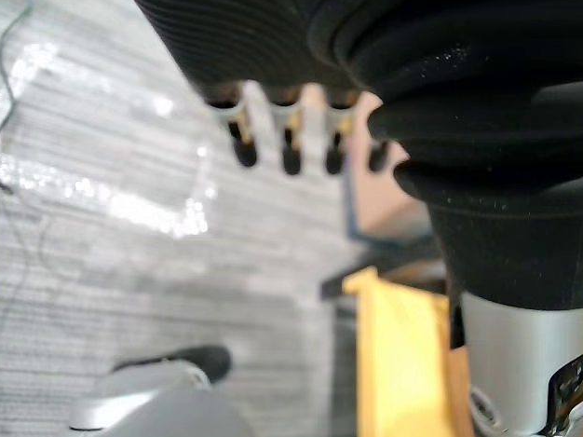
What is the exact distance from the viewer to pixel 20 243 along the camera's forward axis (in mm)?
466

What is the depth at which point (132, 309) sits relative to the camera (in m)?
0.496

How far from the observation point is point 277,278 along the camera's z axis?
2.075ft

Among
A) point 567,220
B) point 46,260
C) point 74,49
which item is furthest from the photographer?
point 74,49

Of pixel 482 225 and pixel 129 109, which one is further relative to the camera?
pixel 129 109

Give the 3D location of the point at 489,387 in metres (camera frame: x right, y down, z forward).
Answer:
(0.065, 0.055, 0.088)

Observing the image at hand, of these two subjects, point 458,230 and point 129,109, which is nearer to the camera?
point 458,230

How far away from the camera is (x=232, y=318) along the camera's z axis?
1.830 ft

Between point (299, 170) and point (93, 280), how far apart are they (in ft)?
1.580

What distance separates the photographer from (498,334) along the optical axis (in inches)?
2.71

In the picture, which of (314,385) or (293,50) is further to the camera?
(314,385)

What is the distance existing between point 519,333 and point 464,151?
0.154ft

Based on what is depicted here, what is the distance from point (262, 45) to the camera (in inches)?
2.78

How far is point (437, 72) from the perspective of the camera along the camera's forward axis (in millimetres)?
50

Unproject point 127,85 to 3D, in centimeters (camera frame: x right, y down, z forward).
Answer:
(-37.4, -30.4, 67.2)

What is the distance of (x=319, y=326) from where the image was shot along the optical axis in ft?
2.050

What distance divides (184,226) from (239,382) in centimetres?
32.2

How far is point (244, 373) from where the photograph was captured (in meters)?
0.525

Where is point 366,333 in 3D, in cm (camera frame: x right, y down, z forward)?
(12.8, 19.4, 46.7)

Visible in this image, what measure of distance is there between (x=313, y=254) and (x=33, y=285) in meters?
0.524

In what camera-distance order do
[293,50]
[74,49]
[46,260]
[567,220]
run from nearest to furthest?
[567,220] → [293,50] → [46,260] → [74,49]

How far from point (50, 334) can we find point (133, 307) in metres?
0.113

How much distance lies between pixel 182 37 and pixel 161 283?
534 mm
